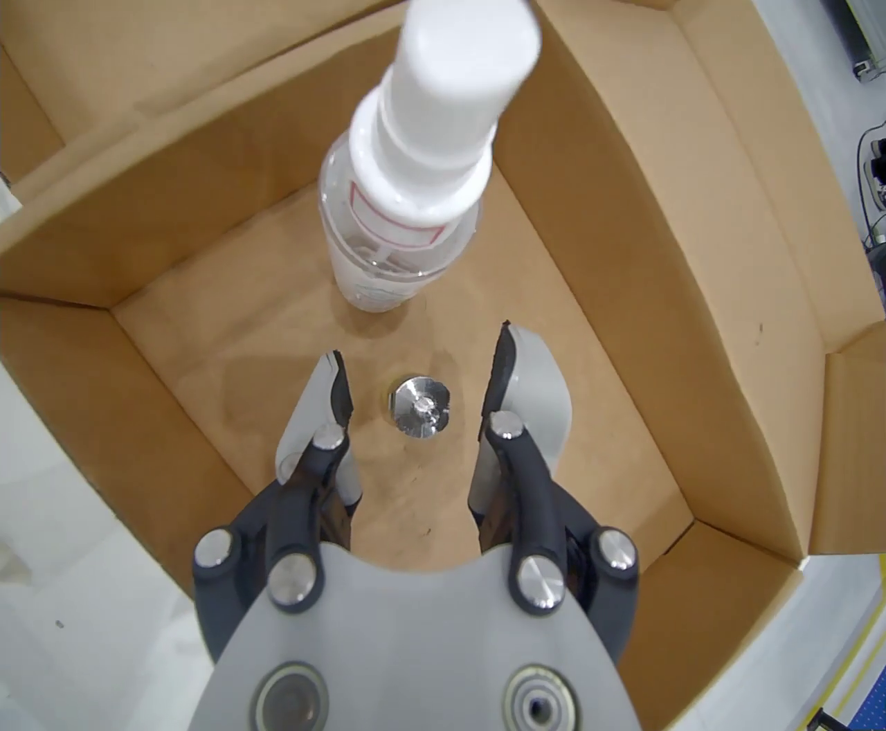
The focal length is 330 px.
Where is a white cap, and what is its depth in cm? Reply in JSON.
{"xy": [408, 206], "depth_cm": 5.8}
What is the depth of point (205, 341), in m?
0.155
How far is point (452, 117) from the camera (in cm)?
4.2
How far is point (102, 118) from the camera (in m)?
0.142
